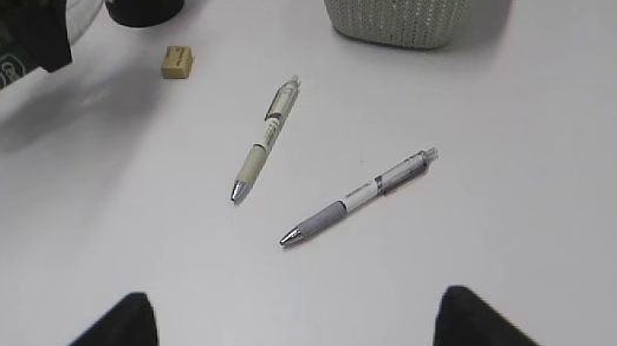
If the camera pans right, will the eraser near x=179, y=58 drift toward the middle of the frame?
[1] no
[2] yes
1
If the eraser must leave the photo by the nearest side, which way does it travel, right or left?
[1] left
[2] right
1
